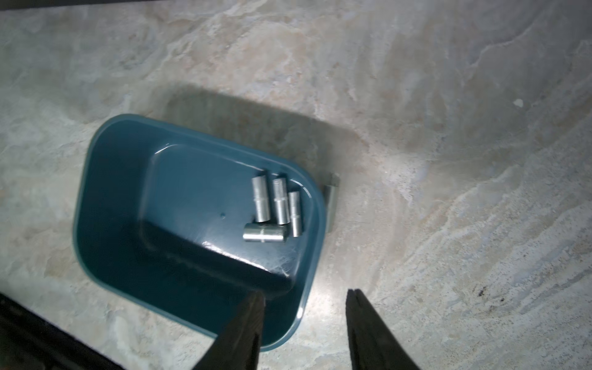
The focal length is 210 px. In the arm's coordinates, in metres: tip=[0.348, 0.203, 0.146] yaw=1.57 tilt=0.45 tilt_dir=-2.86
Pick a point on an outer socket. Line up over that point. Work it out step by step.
Outer socket: at (260, 181)
Going straight down, the gripper lands at: (316, 227)
Gap right in the picture ≈ -0.063 m
Gap up in the picture ≈ 0.048 m
Picture right, in the arm's axes = (cos(yaw), sin(yaw)) = (cos(1.57), sin(1.57)) = (0.001, 1.000)
Picture up, in the arm's axes = (-sin(yaw), cos(yaw)) = (-1.000, 0.001)
Move = gap right × picture right + gap up × picture up = -0.063 × (0.001, 1.000) + 0.048 × (-1.000, 0.001) = (-0.048, -0.063) m
New position = tip + move = (0.348, 0.203) + (-0.048, -0.063) = (0.300, 0.140) m
Length of the move = √((-0.048)² + (-0.063)²) = 0.079 m
Lined up to begin with (within 0.02 m)? 0.079 ≥ 0.02, so no
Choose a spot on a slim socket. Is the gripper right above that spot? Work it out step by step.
Slim socket: at (294, 194)
Going straight down, the gripper lands at: (316, 227)
Gap right in the picture ≈ -0.024 m
Gap up in the picture ≈ 0.035 m
Picture right, in the arm's axes = (cos(yaw), sin(yaw)) = (cos(1.57), sin(1.57)) = (0.001, 1.000)
Picture up, in the arm's axes = (-sin(yaw), cos(yaw)) = (-1.000, 0.001)
Move = gap right × picture right + gap up × picture up = -0.024 × (0.001, 1.000) + 0.035 × (-1.000, 0.001) = (-0.035, -0.024) m
New position = tip + move = (0.348, 0.203) + (-0.035, -0.024) = (0.313, 0.179) m
Length of the move = √((-0.035)² + (-0.024)²) = 0.042 m
Lined up (within 0.02 m)? 0.042 ≥ 0.02, so no
